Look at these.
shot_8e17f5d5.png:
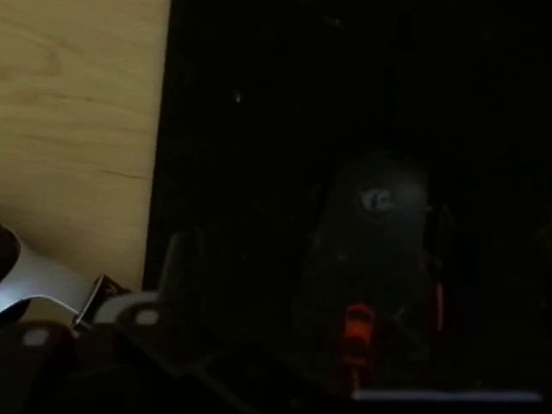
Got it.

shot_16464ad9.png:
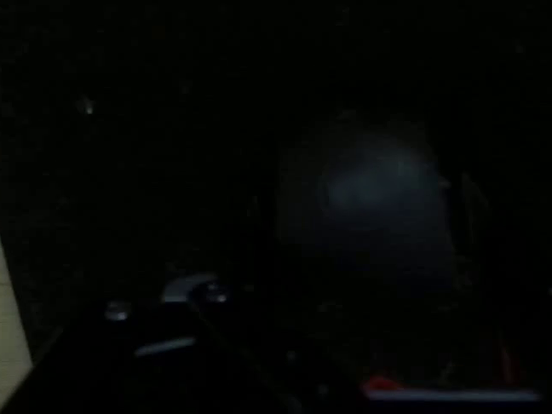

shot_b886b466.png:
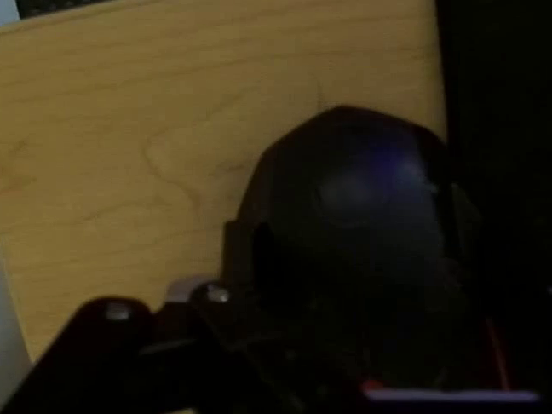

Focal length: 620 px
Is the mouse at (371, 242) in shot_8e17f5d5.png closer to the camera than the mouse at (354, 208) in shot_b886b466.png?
no

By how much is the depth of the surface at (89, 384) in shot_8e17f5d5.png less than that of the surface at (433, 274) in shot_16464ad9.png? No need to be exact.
3 cm

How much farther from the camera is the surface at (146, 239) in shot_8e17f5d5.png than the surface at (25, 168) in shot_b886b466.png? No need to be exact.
14 cm

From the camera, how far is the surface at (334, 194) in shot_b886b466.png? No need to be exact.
15 cm

